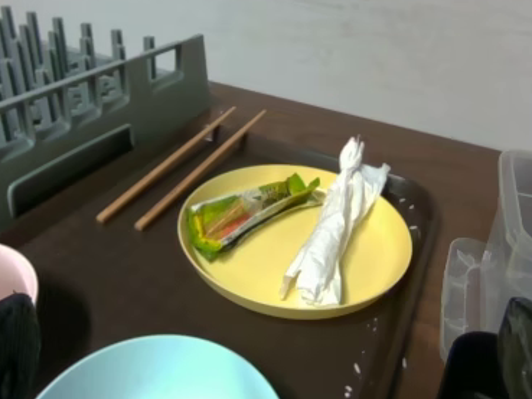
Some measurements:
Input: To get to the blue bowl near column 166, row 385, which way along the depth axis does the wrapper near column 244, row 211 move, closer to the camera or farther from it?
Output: closer
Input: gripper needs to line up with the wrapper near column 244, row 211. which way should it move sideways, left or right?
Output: left
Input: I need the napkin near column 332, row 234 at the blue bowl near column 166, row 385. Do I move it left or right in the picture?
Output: left
